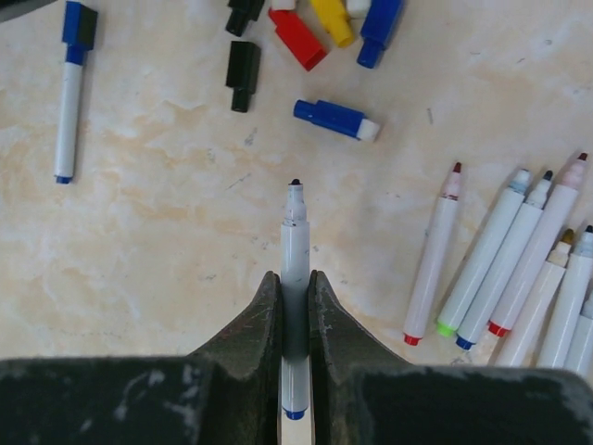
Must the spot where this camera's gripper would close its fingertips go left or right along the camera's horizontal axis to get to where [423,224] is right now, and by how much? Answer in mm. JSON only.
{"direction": "right", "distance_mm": 60}

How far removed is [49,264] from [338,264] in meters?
0.194

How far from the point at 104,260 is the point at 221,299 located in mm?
84

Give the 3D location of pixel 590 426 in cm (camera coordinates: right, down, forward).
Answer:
(2.3, 1.6, 3.0)

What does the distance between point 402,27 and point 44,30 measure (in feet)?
0.713

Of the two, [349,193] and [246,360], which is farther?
[349,193]

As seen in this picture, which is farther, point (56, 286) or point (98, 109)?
point (56, 286)

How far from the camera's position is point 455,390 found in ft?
0.104

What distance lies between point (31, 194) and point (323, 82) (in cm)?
20.6

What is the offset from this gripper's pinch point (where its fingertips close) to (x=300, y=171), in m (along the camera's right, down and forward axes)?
(0.001, -0.048, 0.058)

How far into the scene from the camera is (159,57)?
227mm

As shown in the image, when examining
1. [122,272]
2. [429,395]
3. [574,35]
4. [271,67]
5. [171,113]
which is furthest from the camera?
[122,272]

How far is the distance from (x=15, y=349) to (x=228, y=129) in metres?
0.222

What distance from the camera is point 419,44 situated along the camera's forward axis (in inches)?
7.22

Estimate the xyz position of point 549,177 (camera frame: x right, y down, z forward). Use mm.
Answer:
(108, -19, 166)

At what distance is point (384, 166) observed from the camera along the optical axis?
0.193 metres

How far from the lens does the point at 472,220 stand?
18.2 centimetres

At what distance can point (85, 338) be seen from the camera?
26.2cm

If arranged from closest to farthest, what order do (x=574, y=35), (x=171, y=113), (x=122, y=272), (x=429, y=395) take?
1. (x=429, y=395)
2. (x=574, y=35)
3. (x=171, y=113)
4. (x=122, y=272)

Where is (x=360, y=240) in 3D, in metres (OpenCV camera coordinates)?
(0.032, 0.009, 0.200)

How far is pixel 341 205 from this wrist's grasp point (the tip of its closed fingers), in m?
0.064

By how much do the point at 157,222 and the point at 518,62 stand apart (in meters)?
0.202

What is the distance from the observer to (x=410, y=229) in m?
0.192

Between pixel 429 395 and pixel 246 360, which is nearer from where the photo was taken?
pixel 429 395

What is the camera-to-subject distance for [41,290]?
0.271m

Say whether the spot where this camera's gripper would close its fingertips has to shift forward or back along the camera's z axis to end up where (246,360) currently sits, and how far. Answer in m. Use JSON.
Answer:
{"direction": "back", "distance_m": 0.077}

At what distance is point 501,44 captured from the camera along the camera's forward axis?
0.172 m
